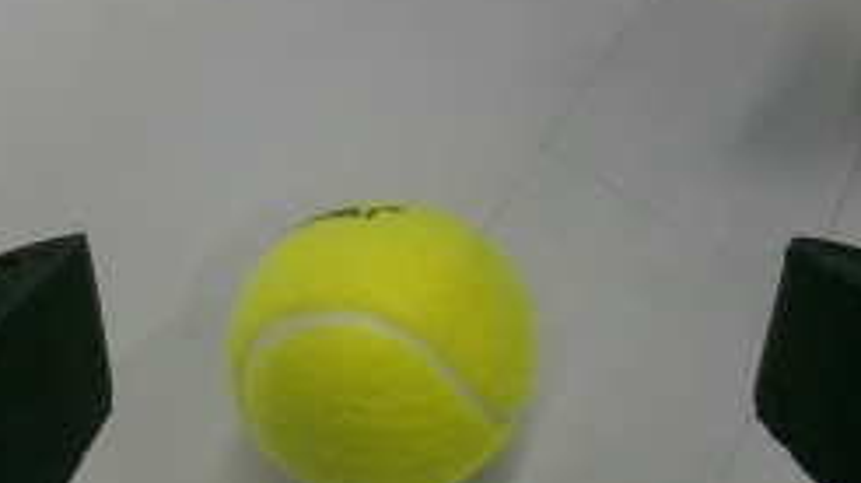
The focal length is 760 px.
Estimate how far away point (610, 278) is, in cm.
23.0
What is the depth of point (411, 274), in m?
0.145
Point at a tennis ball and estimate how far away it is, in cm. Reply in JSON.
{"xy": [376, 330], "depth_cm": 14.1}
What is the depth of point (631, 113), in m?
0.260
